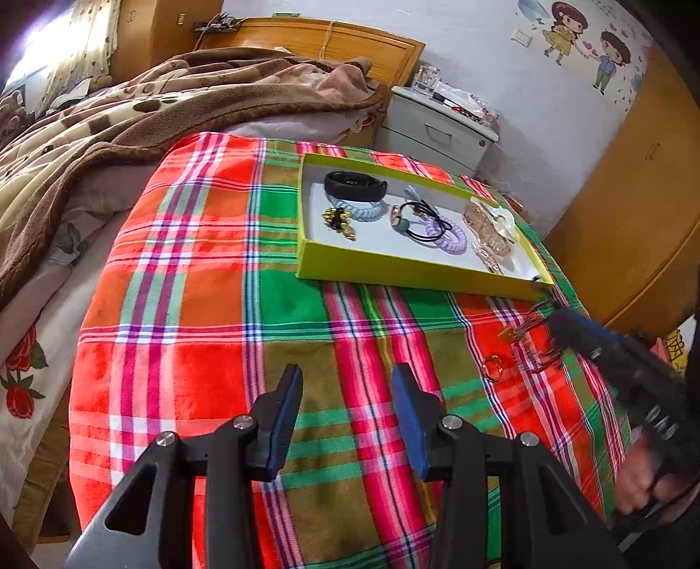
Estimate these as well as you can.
Prompt: How far is the point at x=336, y=480 to the point at x=214, y=122? (in inches)
Response: Roughly 20.6 in.

Prompt: Where in the image do you see a yellow-green tray, and how far from the camera (in inches)?
Response: x=416, y=280, 7.9 in

Prompt: Give a pixel on a gold brooch, and its distance along the optical axis in inches.
Response: x=339, y=221, 8.7 in

Prompt: What's the range from the camera to the point at x=232, y=227? (in inches)
Response: Roughly 7.8 in.

Prompt: depth of the grey nightstand
(in inches)
Response: Roughly 29.7 in.

